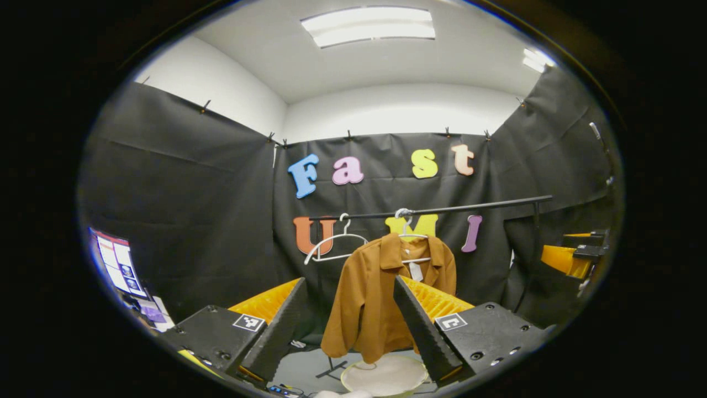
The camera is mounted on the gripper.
(1) Out of pixel column 427, row 94 and pixel column 323, row 165, which is closer in?
Solution: Pixel column 323, row 165
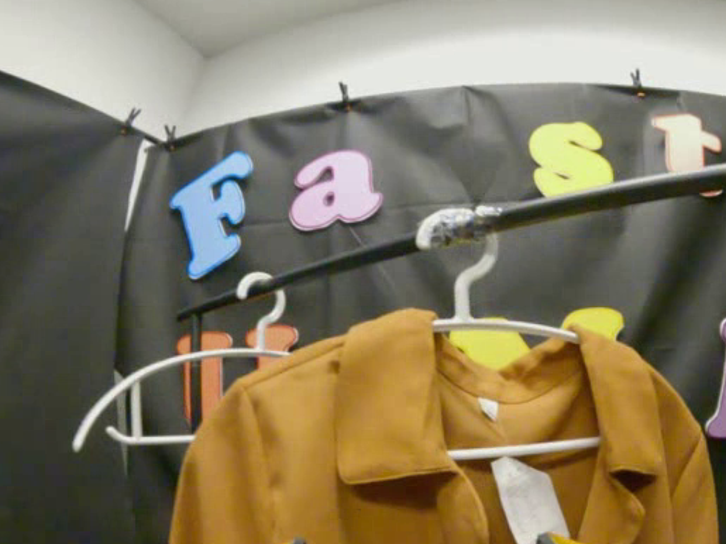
(2) Out of pixel column 606, row 484 and pixel column 567, row 141, which is closer in?
Solution: Pixel column 606, row 484
